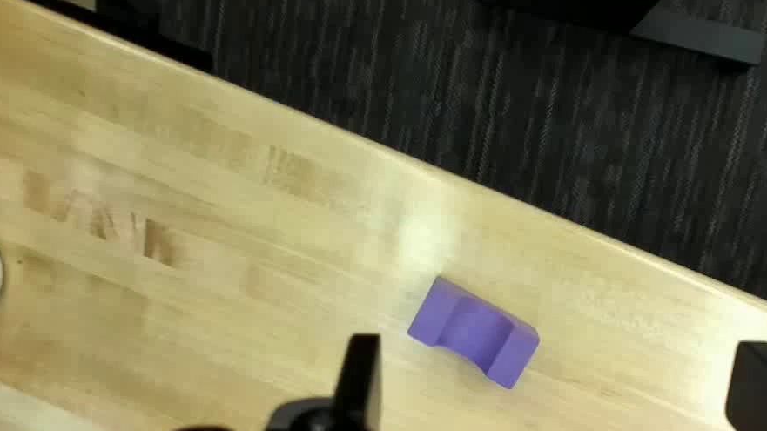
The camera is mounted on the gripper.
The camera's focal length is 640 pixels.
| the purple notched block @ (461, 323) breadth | 4 cm. |
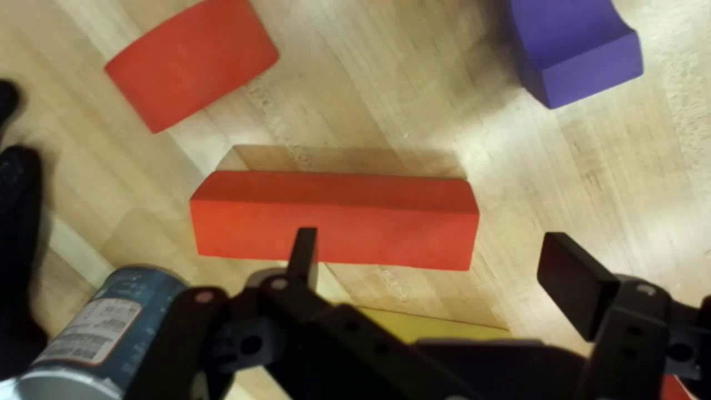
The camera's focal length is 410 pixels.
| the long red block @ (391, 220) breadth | 5 cm. |
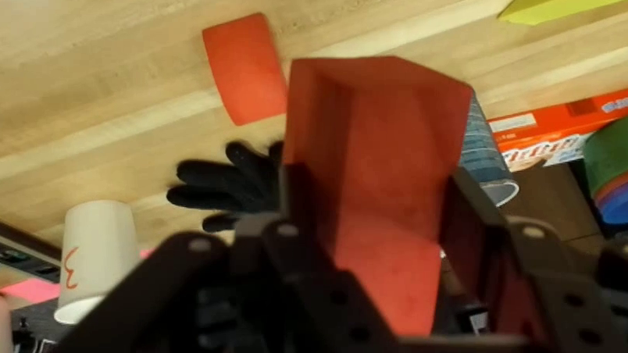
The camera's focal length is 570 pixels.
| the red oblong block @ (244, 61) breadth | 4 cm. |
